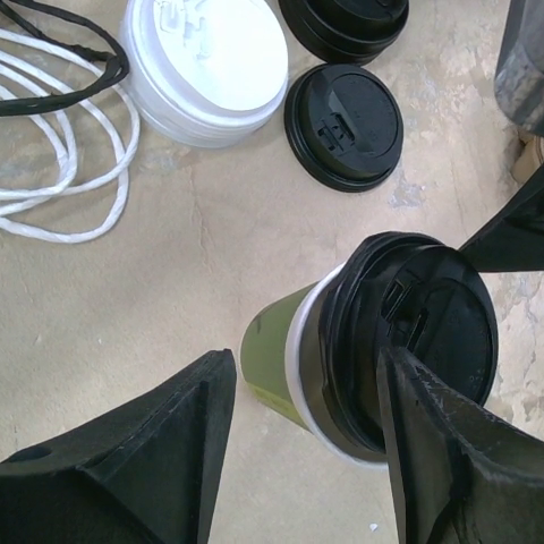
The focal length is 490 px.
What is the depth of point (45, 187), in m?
0.246
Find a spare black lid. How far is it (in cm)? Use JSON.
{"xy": [342, 126], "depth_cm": 32.6}
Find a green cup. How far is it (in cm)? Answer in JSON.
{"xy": [270, 357], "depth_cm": 21.5}
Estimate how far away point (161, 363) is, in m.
0.264
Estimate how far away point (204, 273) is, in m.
0.281
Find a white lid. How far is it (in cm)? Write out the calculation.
Position in the image: (207, 64)
Edge pixels: (130, 74), (288, 74)
Span in the image = 288 - 130 = 158 px
Actual span ≈ 8.4 cm
Depth = focal length · actual span / span in the image = 490 · 8.4 / 158 = 26.1 cm
